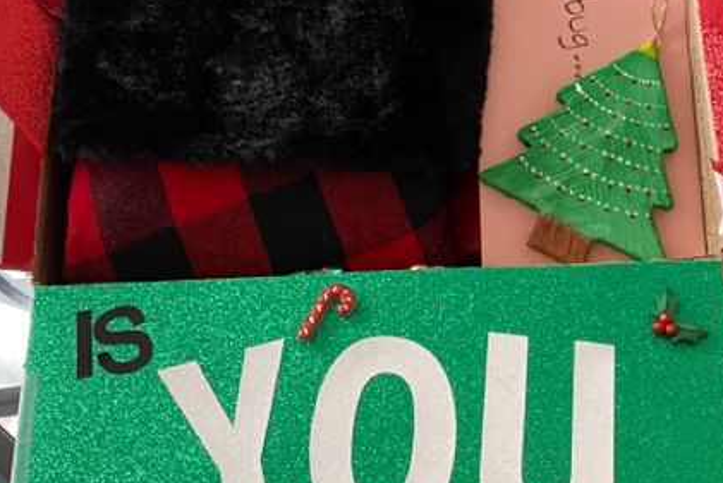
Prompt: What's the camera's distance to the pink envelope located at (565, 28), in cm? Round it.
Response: 100 cm

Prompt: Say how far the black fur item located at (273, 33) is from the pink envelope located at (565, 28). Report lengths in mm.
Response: 145 mm

